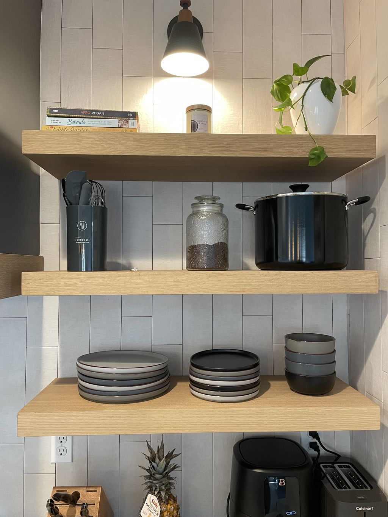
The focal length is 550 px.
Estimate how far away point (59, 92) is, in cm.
178.5
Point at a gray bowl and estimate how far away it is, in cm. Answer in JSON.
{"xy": [310, 342], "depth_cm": 155.4}
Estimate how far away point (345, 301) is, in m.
1.82
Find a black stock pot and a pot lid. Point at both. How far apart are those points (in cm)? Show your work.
Black stock pot: at (301, 229), depth ≈ 150.5 cm
Pot lid: at (301, 192), depth ≈ 150.9 cm
Gap in the image plane ≈ 10.2 cm
Depth gap = 150.9 − 150.5 = 0.4 cm
Distance = √(gap in the image plane² + depth gap²) = √(10.2² + 0.4²) = 10.2 cm
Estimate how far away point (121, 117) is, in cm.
157.6
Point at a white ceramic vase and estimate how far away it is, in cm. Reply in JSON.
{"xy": [315, 109], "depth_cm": 158.9}
